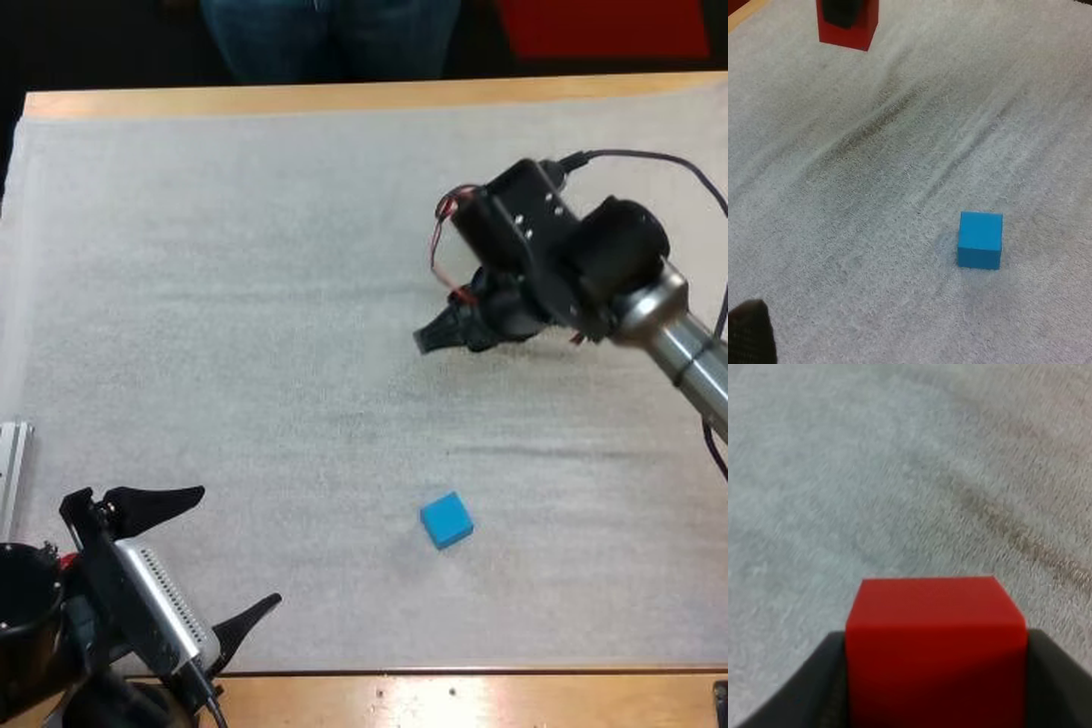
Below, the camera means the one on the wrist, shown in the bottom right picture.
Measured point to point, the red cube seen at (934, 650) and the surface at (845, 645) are 2.1 cm apart.
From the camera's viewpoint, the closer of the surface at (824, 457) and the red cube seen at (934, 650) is the red cube seen at (934, 650).
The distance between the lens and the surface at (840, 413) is 33.5 cm.
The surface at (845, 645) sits 11.2 cm from the camera.
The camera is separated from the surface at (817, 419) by 33.5 cm.
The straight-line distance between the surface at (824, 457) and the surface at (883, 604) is 22.9 cm.
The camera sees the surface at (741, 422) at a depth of 33.7 cm.
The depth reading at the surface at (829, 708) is 9.5 cm.
